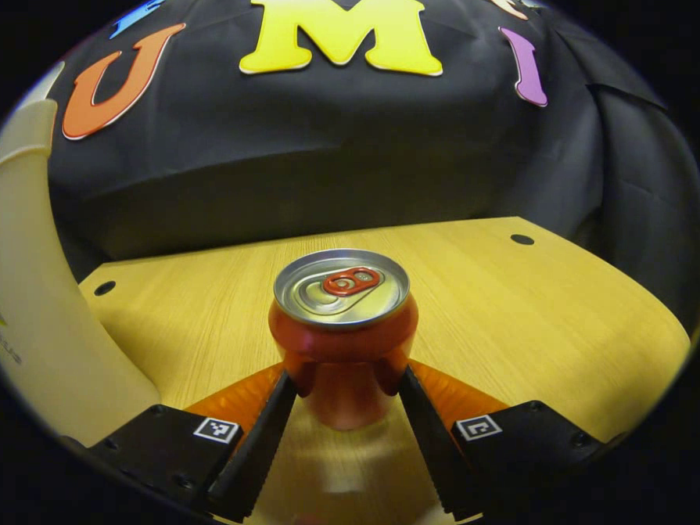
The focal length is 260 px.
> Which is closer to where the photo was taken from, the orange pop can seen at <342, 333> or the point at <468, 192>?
The orange pop can seen at <342, 333>
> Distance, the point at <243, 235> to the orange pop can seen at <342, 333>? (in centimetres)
Approx. 41.3 cm
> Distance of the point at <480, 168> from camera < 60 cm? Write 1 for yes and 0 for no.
1
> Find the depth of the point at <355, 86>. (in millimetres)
Approx. 305 mm
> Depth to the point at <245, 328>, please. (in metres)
Approx. 0.244 m
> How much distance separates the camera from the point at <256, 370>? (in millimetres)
Approx. 192 mm
